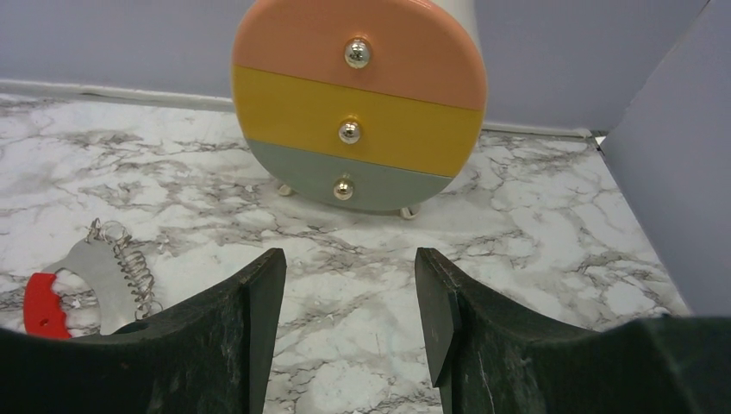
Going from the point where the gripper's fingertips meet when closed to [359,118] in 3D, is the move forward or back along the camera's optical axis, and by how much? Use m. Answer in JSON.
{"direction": "forward", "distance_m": 0.184}

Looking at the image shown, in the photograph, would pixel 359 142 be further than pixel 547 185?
No

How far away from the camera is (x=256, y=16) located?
28.2 centimetres

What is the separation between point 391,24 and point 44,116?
507mm

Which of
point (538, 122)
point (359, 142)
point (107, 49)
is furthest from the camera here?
point (538, 122)

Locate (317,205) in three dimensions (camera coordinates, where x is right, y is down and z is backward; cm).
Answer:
(-6.1, -0.5, -45.2)

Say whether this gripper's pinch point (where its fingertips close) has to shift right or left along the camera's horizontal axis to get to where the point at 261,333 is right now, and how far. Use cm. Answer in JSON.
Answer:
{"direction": "left", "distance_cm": 2.6}

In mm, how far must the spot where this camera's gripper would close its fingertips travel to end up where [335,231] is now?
284

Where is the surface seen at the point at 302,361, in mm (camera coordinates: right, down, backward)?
(-60, 138, -338)

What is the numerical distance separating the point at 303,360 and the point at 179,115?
393 mm

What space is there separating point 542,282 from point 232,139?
430 mm

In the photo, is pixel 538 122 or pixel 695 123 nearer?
pixel 695 123

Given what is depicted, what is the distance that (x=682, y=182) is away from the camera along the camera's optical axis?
1.587 feet

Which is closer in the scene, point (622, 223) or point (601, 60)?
point (622, 223)

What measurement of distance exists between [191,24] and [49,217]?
28.5 centimetres

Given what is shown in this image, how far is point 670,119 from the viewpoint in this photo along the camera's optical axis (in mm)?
512

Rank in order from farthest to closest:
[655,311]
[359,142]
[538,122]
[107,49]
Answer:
[538,122], [107,49], [655,311], [359,142]

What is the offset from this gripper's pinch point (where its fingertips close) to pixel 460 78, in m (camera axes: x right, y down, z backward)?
(0.079, -0.121, -0.143)

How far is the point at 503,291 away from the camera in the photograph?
0.41 m

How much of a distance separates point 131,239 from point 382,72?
31.5 centimetres

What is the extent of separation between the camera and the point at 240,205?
0.44m

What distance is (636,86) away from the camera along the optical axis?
560 millimetres

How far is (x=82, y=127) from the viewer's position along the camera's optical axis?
493mm

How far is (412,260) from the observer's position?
418mm

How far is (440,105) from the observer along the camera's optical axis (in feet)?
1.03

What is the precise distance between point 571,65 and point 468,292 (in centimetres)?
55.9

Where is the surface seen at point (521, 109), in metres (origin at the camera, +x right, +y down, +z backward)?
(0.245, -0.159, -0.592)
